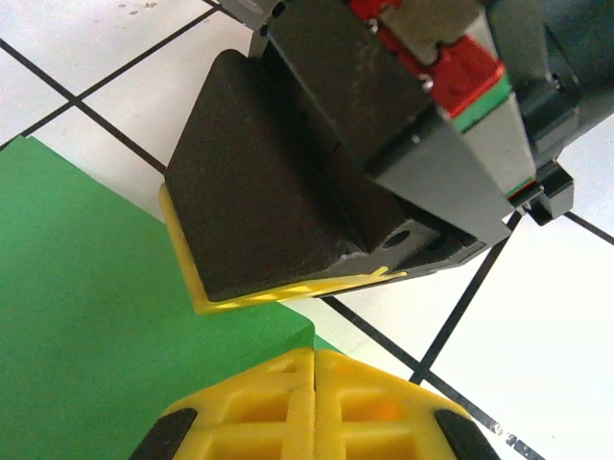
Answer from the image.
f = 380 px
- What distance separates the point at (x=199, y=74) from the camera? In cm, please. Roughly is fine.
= 20
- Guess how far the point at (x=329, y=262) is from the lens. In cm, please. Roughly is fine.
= 6
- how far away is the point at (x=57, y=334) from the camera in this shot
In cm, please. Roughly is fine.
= 14
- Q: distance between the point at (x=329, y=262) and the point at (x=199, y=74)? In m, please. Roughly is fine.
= 0.17
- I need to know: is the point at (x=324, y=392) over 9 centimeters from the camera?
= no
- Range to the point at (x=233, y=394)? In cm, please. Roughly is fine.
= 7
